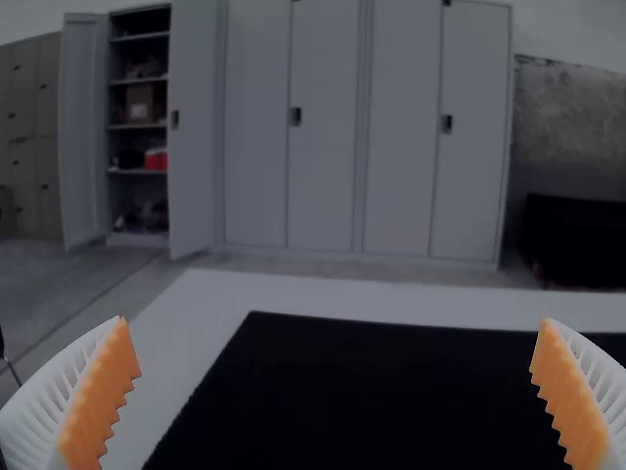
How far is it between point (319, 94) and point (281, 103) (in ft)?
0.864

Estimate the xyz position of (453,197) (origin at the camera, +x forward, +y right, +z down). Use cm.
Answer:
(346.4, 73.3, -30.9)

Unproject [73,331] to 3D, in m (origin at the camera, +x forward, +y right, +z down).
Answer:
(2.410, -1.368, 0.443)

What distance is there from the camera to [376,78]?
10.953 ft

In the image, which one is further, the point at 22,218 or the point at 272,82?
the point at 22,218

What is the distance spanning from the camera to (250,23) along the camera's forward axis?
3.330 metres

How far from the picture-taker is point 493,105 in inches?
129.00

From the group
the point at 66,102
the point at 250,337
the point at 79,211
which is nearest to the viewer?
the point at 250,337

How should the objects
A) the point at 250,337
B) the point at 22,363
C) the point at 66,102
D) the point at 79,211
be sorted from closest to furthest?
the point at 250,337, the point at 22,363, the point at 66,102, the point at 79,211

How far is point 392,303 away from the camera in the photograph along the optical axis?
1080 mm

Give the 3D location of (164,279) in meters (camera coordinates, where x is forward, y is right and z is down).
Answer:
(3.206, -1.100, 0.217)

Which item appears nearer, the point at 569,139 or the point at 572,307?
the point at 572,307

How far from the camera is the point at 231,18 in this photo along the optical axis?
3331 mm

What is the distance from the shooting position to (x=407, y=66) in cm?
329.0

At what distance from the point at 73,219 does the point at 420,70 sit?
2.636m

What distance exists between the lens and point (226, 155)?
360.3cm

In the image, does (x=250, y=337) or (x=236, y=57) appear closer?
(x=250, y=337)

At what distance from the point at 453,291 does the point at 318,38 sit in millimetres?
2626

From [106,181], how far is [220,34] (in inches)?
55.67

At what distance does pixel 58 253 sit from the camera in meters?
3.638

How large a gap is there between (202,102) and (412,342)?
2.945 m

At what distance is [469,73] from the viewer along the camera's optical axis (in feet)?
10.657

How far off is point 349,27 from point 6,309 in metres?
2.799
